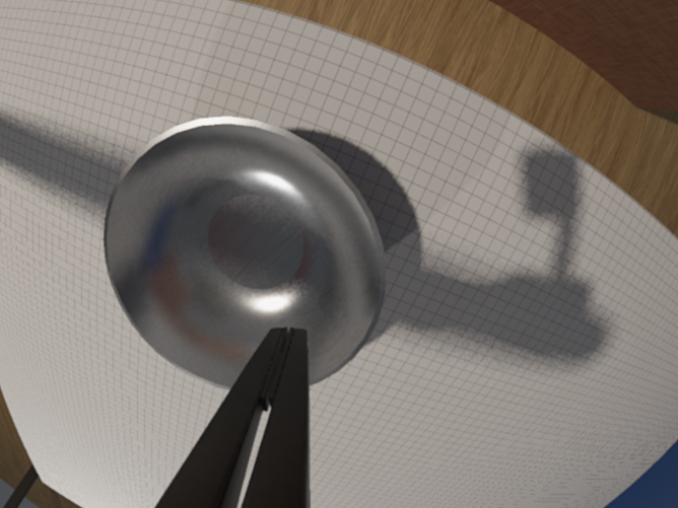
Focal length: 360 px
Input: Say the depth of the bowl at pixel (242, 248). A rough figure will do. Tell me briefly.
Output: The depth is 10 in.
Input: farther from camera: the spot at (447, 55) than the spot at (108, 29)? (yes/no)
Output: yes
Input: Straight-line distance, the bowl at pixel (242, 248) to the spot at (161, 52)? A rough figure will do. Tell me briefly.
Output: Best guess: 6 in.
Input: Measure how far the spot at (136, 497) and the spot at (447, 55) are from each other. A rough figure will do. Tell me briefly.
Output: Around 42 in, point to point.
